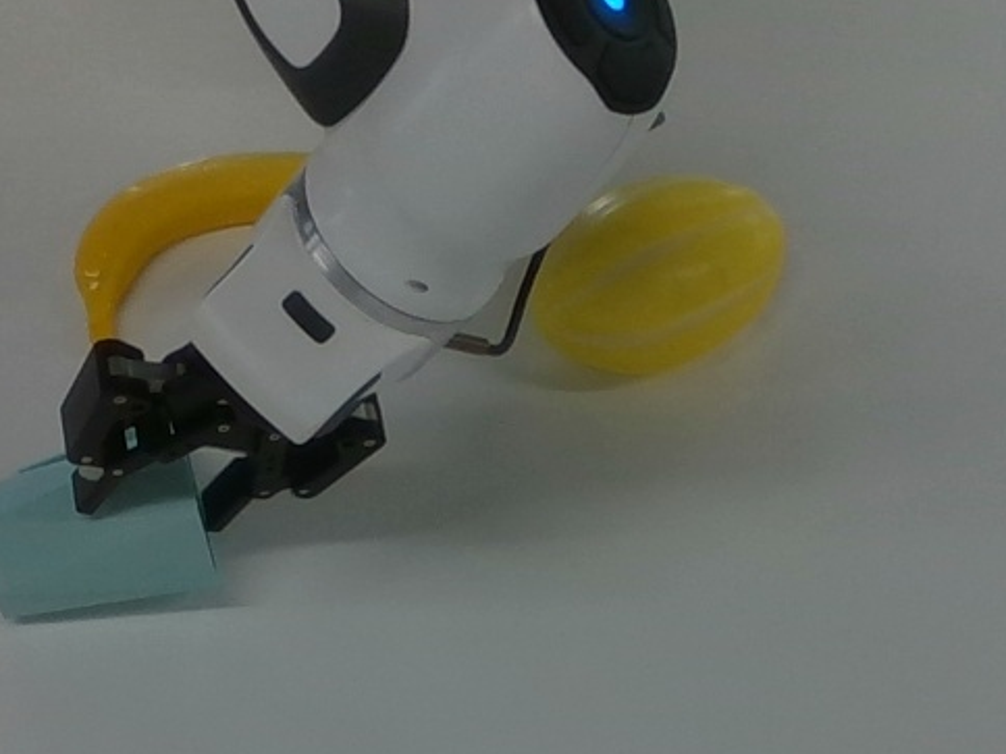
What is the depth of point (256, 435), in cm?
81.4
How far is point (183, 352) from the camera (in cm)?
77.6
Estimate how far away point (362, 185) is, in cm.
66.6
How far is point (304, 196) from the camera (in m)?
0.689
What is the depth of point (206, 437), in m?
0.794
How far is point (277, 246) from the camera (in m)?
0.687
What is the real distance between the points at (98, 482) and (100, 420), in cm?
5.8
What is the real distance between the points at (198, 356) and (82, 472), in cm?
10.0
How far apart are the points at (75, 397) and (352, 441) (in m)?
0.125
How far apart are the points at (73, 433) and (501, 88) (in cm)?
27.6
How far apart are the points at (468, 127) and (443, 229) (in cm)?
4.2
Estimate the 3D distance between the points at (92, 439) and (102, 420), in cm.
1.5
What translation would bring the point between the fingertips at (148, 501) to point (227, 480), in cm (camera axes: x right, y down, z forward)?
3.7, -1.0, 0.6
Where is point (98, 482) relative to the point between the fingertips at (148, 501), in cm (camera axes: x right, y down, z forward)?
-1.6, -0.5, -4.3
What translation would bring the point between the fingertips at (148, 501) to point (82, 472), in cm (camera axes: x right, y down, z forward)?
-2.3, -1.0, -4.4
